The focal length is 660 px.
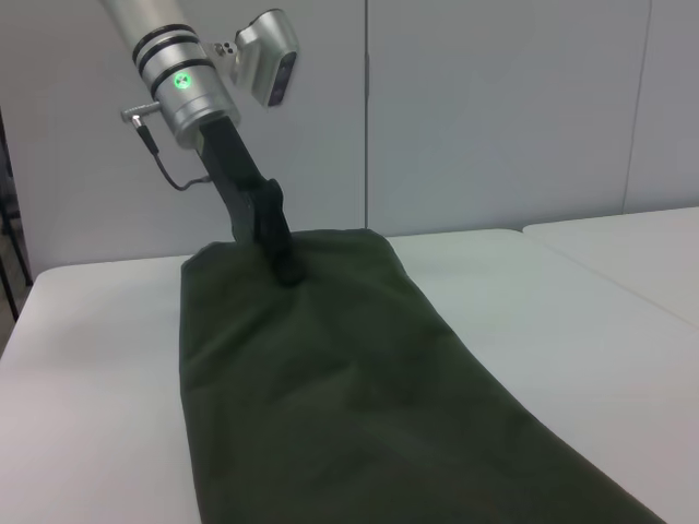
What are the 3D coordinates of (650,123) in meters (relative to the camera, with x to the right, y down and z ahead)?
(0.411, -0.196, 0.932)

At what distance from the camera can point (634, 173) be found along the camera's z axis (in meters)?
0.953

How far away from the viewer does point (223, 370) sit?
1.582 feet

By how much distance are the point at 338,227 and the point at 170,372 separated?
0.371m

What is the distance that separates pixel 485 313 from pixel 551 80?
39.2 centimetres

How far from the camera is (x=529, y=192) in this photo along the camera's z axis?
91.7 centimetres

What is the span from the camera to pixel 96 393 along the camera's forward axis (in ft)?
1.642

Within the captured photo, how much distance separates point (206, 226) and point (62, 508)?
0.467 metres

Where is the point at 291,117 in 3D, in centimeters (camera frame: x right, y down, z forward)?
(-7.7, -17.5, 78.8)

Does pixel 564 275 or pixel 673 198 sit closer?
pixel 564 275

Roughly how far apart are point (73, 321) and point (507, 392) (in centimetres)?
40.6

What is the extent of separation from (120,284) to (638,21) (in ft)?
2.380

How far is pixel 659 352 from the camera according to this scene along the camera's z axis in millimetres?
552

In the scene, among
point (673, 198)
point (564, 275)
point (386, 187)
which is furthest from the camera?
point (673, 198)

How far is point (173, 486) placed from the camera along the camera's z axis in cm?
39.4

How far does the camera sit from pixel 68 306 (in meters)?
0.662

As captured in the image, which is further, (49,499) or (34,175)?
(34,175)

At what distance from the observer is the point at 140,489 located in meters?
0.394

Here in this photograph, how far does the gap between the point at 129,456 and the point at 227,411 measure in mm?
66

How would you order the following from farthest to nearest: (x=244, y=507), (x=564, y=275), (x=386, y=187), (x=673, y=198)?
(x=673, y=198), (x=386, y=187), (x=564, y=275), (x=244, y=507)

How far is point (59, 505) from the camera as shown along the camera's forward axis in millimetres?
381

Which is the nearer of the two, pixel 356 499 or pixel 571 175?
pixel 356 499

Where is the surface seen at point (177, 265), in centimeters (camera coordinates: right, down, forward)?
(-20.7, 0.2, 77.1)
